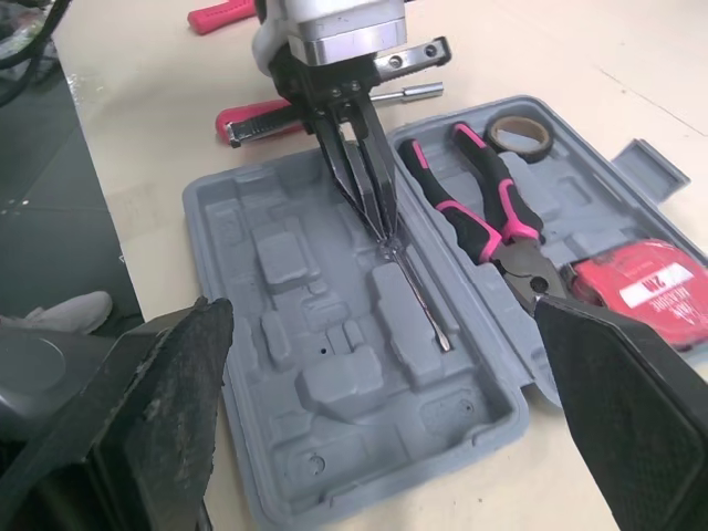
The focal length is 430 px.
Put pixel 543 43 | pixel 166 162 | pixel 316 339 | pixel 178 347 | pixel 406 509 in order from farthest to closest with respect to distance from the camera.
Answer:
pixel 543 43
pixel 166 162
pixel 316 339
pixel 406 509
pixel 178 347

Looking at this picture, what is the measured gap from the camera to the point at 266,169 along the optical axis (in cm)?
26.2

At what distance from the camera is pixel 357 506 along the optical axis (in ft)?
0.53

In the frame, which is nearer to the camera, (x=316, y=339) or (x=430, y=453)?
(x=430, y=453)

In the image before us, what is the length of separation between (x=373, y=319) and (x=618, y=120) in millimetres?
242

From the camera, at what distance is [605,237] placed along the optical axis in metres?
0.23

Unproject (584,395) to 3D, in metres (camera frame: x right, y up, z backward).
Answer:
(0.043, -0.024, -0.080)

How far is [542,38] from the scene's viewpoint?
0.37 m

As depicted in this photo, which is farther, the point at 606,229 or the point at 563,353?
the point at 606,229

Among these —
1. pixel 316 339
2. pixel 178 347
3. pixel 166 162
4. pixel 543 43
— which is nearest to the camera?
pixel 178 347

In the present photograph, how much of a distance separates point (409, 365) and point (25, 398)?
26.6 cm

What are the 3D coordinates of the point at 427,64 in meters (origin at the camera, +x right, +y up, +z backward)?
(0.039, 0.108, -0.231)

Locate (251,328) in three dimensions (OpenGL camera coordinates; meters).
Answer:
(-0.050, -0.030, -0.210)

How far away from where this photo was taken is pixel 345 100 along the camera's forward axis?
0.22m

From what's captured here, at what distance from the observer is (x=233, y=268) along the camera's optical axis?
0.23 m

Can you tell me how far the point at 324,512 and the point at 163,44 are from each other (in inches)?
15.45

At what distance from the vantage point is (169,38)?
0.38 m

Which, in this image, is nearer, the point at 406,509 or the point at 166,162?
the point at 406,509

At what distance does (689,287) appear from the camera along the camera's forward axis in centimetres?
20.7

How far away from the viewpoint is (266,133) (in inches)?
10.96

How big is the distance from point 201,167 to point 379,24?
0.17 meters

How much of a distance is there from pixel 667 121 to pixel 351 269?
0.855 feet

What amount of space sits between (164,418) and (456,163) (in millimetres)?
246
